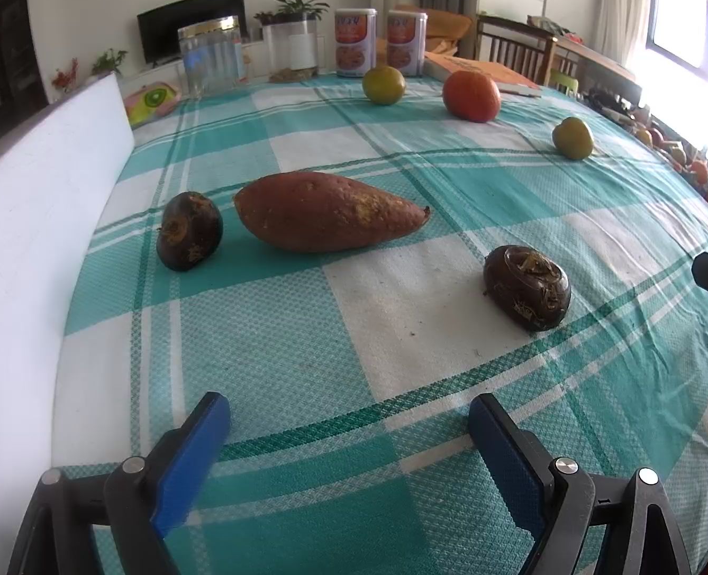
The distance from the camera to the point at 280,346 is 13.0 cm.
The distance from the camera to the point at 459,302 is 14.5 cm.
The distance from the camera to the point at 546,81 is 142.4 cm.
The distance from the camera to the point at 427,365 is 12.4 cm.
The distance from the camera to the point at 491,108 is 29.8 cm.
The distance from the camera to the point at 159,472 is 6.0 cm.
